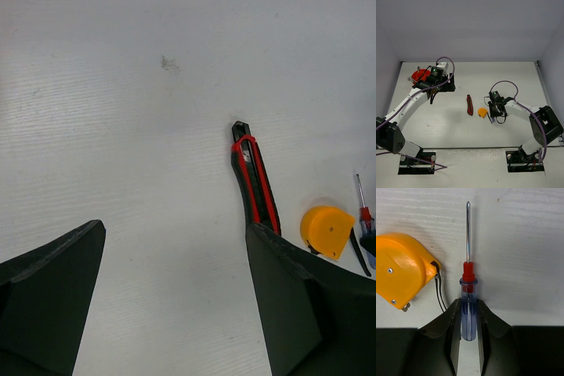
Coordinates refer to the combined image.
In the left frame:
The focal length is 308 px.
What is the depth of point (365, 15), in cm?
36.6
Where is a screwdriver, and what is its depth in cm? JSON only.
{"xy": [364, 224], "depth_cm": 38.0}
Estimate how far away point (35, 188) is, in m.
0.297
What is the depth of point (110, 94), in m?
0.307
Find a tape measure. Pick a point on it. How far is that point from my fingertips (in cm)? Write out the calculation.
Where the fingertips would meet: pixel (175, 227), depth ≈ 14.9 cm
Tape measure: pixel (327, 230), depth ≈ 35.1 cm
Forward = object depth - fingertip depth = 35.1 - 14.9 = 20.2 cm
Right of the fingertips ≈ 16.7 cm
Down from the fingertips ≈ 2.7 cm
Straight-line distance = √(forward² + right² + down²) = √(20.2² + 16.7² + 2.7²) = 26.3 cm
